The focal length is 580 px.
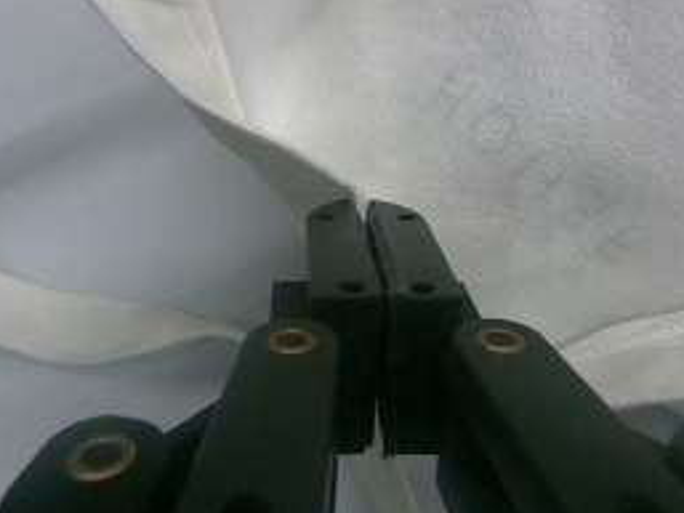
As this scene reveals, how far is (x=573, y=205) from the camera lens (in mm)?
111

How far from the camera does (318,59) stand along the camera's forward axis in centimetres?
13.9

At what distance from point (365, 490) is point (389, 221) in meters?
0.07

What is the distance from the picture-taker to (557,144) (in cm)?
11.0

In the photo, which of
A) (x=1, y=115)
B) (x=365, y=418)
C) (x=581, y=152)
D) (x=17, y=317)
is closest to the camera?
(x=365, y=418)

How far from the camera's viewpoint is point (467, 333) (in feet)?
0.26

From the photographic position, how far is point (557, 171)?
0.11m

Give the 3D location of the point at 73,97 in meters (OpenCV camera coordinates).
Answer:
(-0.102, -0.061, 0.216)

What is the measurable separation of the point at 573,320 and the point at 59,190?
16.7 cm

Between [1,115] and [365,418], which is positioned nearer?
[365,418]

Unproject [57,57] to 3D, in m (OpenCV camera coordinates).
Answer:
(-0.115, -0.080, 0.229)

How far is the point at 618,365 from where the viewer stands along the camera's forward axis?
97 millimetres

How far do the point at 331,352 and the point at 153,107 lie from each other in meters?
0.17

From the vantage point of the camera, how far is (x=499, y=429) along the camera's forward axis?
0.207ft

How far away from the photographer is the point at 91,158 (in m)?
0.20

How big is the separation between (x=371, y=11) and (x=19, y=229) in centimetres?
13.3

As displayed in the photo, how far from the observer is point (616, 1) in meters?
0.11

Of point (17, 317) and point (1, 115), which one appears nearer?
point (17, 317)

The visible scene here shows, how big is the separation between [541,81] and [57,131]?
171mm

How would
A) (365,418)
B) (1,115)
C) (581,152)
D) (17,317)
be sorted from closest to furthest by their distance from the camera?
1. (365,418)
2. (581,152)
3. (17,317)
4. (1,115)

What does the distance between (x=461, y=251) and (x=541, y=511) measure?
5.8cm

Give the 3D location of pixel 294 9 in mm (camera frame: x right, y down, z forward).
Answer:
(-12, -61, 142)

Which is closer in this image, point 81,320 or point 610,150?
point 610,150
